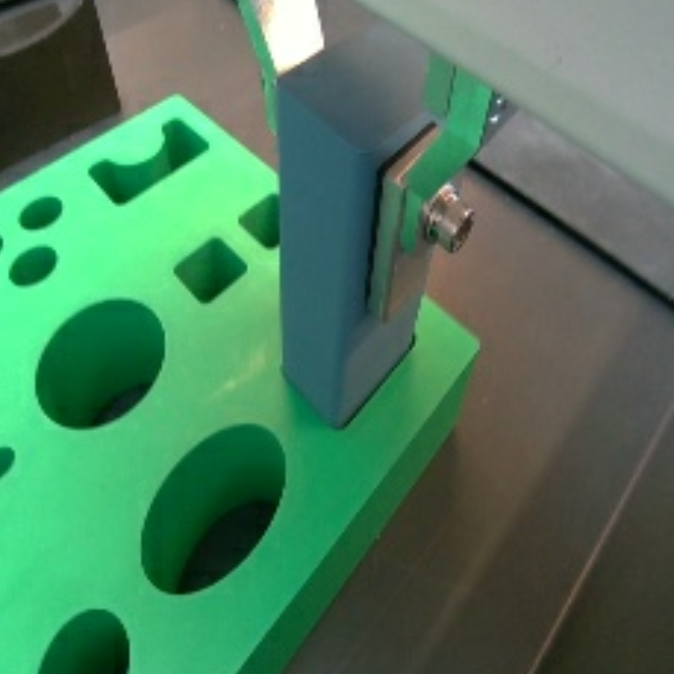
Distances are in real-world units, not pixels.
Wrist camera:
Say how far the spot at x=242, y=213 is from the spot at x=646, y=504.
Around 214 mm
Say how far the spot at x=463, y=186 is from the spot at x=481, y=204.
Around 18 mm
Say how far the spot at x=548, y=4 is from the spot at x=163, y=60.
Around 442 mm
Which is farther out, the spot at x=646, y=504 or the spot at x=463, y=186?
The spot at x=463, y=186
Estimate how far from the lens the spot at x=601, y=242 is.
Around 297 mm
